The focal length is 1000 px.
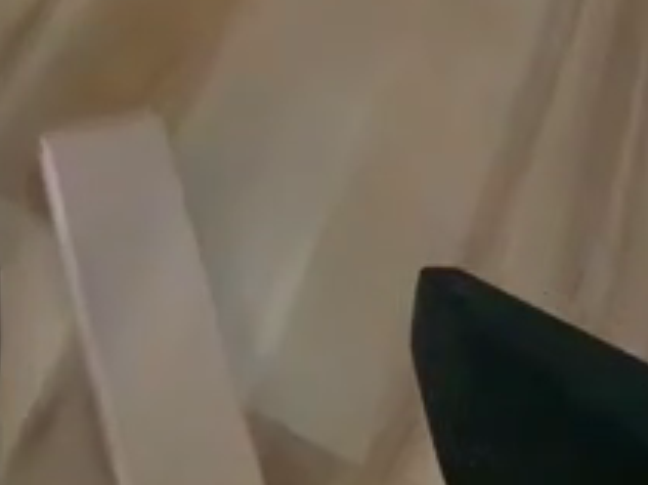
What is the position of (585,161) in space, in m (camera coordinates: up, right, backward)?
(0.022, 0.068, -0.281)

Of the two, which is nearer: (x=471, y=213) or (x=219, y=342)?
(x=219, y=342)

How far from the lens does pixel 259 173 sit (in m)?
0.252

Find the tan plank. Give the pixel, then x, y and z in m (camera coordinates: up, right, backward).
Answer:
[164, 397], at (-0.034, -0.036, -0.221)

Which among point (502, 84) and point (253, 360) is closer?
point (253, 360)

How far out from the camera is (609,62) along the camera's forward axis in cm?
29.4

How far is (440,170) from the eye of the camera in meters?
0.267

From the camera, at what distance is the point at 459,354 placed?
0.101m

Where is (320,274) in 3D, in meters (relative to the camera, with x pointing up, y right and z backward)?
(-0.008, -0.002, -0.249)

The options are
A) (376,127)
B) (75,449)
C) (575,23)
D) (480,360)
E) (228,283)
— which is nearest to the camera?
(480,360)

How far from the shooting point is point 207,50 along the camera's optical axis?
0.258 meters

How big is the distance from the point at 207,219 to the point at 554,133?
100 mm

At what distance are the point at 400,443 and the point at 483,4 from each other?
4.94 inches

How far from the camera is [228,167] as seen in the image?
25.0 centimetres

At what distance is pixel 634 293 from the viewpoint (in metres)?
0.273

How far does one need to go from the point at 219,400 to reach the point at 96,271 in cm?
3.9

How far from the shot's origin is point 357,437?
23.9 cm

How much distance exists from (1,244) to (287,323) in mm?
70
